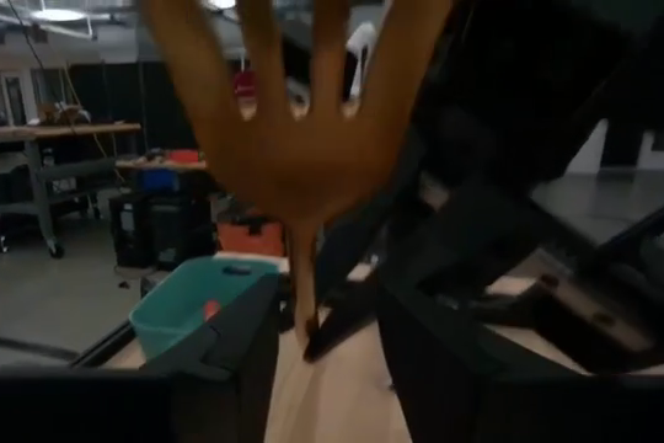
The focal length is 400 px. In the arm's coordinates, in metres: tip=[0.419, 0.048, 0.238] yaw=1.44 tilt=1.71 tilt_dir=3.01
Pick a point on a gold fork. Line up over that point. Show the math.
Gold fork: pixel (300, 176)
Spot straight below the gripper: (335, 294)
Error right in the image ≈ -0.010 m
Error up in the image ≈ -0.007 m, after correcting for the viewing angle (in raw pixels, the point is above the landing spot)
Image right, in the arm's axes = (cos(yaw), sin(yaw)) = (cos(1.44), sin(1.44)) = (0.130, 0.991)
Image up, in the arm's axes = (-sin(yaw), cos(yaw)) = (-0.991, 0.130)
Move = error right × image right + error up × image up = -0.010 × (0.130, 0.991) + (-0.007) × (-0.991, 0.130) = (0.006, -0.011) m
New position = tip + move = (0.419, 0.048) + (0.006, -0.011) = (0.425, 0.037) m
Distance to move = √(0.006² + (-0.011)²) = 0.013 m
Lined up before the move (within 0.02 m)? 0.013 < 0.02, so yes
